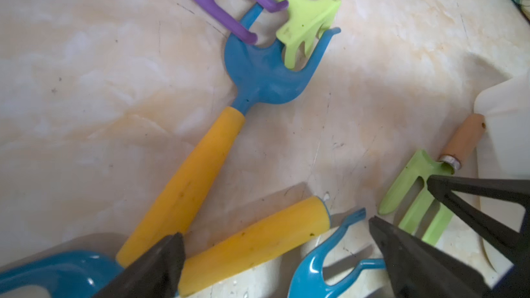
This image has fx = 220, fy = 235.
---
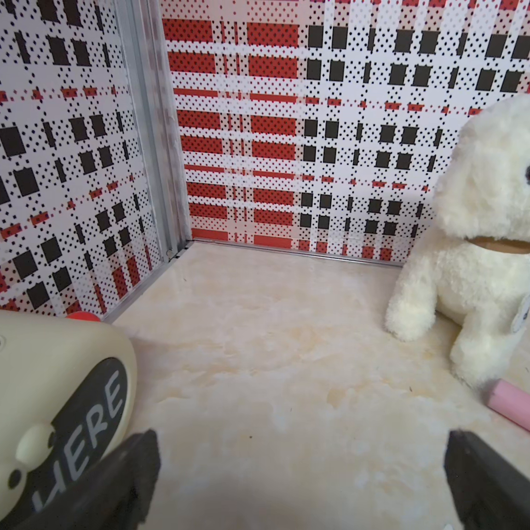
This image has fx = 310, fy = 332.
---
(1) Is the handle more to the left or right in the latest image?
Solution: right
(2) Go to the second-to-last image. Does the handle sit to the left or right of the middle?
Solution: left
